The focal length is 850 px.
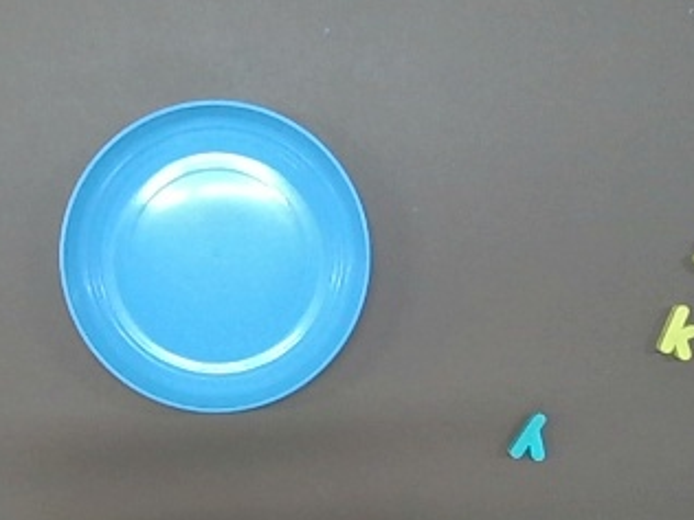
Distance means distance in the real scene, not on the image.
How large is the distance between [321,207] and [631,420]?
0.256 metres

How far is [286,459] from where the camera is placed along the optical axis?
1.871ft

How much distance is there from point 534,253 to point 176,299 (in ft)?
0.781

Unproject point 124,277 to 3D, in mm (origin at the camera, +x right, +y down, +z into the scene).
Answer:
(-146, 11, 548)

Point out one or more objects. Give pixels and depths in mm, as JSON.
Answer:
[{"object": "blue plate", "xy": [115, 334], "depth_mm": 542}]

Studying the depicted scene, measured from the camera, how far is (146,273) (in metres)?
0.550

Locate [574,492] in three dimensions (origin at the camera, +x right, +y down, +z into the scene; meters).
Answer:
(0.155, 0.160, 0.594)

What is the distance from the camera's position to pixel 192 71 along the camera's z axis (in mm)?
556

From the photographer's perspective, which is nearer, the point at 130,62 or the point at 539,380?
the point at 130,62

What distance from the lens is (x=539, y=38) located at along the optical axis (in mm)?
581

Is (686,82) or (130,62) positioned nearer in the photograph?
(130,62)

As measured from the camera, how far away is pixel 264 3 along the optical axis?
56.1cm

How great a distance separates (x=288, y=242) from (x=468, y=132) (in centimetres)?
13.6

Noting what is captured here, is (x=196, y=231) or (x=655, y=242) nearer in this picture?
(x=196, y=231)

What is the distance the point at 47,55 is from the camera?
0.545m

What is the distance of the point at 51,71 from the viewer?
546 mm

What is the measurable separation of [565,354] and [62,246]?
0.339 meters

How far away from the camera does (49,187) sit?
0.547 m
